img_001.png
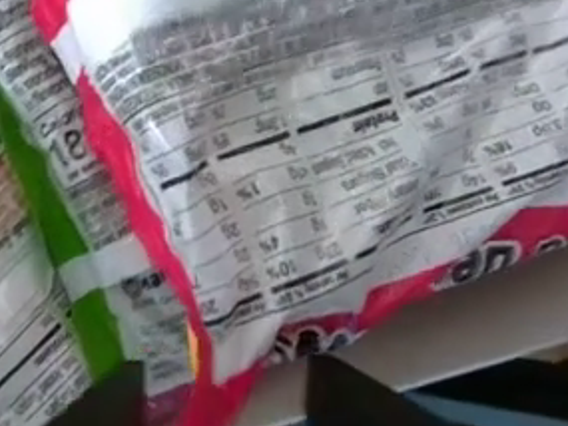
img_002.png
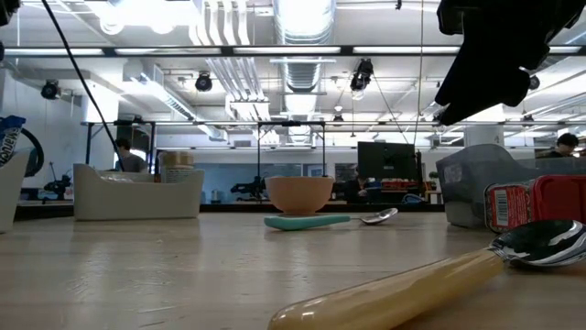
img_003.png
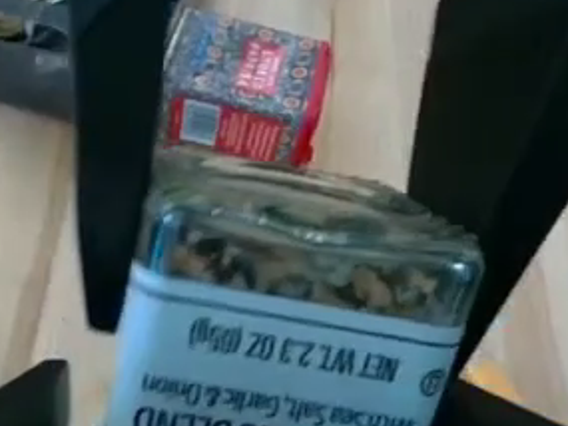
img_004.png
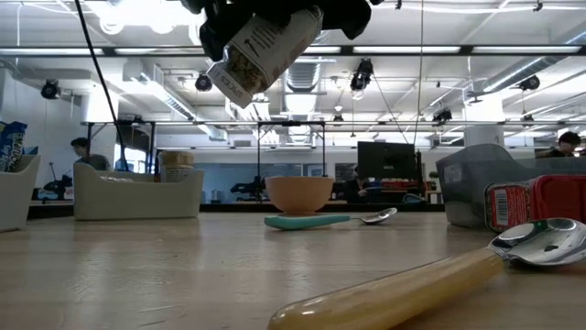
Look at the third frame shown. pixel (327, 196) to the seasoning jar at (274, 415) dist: 28 mm
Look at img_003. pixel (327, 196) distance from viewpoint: 85 mm
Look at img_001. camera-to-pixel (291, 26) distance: 114 mm
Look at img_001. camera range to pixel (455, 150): 131 mm
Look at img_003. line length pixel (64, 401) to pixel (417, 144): 71 mm
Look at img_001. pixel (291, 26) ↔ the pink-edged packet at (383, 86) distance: 21 mm
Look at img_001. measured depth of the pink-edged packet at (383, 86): 124 mm
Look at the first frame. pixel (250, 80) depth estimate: 113 mm
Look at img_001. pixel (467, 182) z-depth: 133 mm
